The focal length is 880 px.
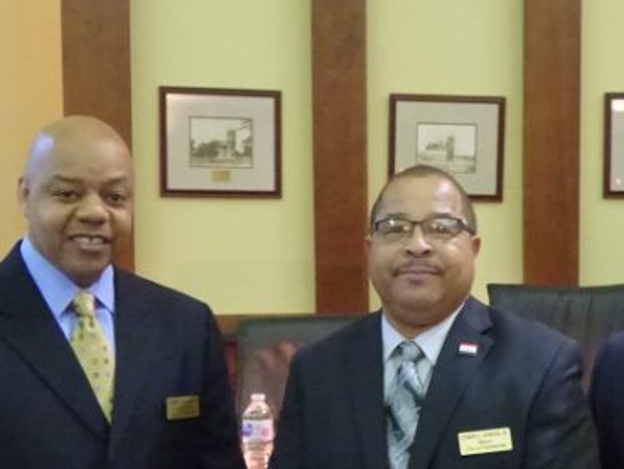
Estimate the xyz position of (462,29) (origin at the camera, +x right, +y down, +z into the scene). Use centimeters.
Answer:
(71, -96, 415)

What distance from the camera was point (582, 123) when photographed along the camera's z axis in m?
4.11

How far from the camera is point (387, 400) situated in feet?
4.61

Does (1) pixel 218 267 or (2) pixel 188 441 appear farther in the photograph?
(1) pixel 218 267

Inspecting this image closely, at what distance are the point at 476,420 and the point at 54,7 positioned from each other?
404cm

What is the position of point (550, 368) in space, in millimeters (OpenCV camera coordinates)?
(381, 214, 1357)

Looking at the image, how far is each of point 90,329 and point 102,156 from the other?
28 cm

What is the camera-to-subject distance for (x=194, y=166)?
13.5 feet

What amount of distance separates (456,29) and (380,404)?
3.08 m

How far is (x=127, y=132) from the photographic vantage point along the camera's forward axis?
400 centimetres

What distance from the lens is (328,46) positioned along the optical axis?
13.4 ft

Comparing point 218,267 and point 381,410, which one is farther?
point 218,267

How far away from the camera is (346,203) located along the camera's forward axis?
13.4 ft

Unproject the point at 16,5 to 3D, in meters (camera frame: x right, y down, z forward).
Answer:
(-1.45, -1.12, 4.62)

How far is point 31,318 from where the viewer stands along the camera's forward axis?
54.6 inches

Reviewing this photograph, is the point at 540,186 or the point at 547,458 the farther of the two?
the point at 540,186

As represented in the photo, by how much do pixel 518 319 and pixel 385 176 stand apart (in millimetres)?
2747

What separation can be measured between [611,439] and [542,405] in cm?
22

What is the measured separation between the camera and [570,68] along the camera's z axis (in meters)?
4.03

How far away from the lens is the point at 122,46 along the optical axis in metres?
3.99

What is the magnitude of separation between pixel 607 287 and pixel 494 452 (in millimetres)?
1962
